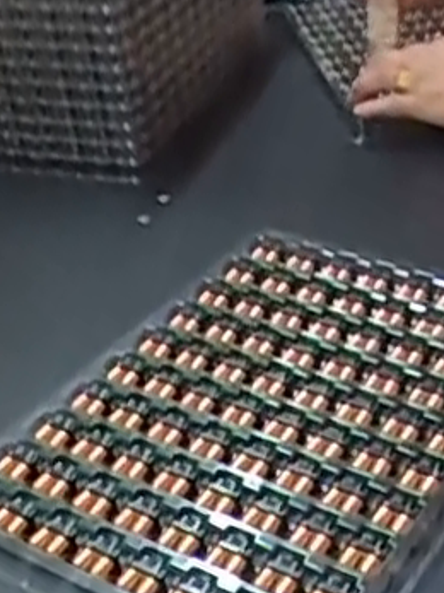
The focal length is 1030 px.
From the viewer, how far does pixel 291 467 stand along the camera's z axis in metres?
0.539

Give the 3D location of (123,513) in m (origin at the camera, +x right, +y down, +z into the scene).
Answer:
(-0.051, 0.111, 0.518)

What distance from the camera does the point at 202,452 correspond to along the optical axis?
555 millimetres

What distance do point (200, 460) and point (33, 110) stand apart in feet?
1.543

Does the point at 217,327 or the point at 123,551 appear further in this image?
the point at 217,327

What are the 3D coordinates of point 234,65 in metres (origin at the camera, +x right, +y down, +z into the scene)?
(0.014, -0.246, 1.172)

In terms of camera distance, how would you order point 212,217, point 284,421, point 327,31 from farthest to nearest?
point 327,31 > point 212,217 > point 284,421

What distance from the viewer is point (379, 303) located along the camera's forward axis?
673 mm

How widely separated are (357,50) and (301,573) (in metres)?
0.808

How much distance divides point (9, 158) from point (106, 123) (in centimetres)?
10.7

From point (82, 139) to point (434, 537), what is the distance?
53.9cm

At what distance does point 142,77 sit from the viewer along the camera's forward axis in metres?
0.947

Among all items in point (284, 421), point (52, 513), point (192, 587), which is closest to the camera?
point (192, 587)

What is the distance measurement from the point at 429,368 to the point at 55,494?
22.9cm

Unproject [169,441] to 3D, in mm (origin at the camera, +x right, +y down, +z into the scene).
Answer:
(-29, 80, 566)

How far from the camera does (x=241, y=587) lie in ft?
1.517

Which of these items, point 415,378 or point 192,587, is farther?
point 415,378

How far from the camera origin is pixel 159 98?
3.181ft

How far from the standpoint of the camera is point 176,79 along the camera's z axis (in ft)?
3.267

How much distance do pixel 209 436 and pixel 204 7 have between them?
60.0 cm

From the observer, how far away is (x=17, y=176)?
0.955 metres

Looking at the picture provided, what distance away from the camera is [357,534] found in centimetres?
48.9

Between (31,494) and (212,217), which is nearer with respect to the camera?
(31,494)
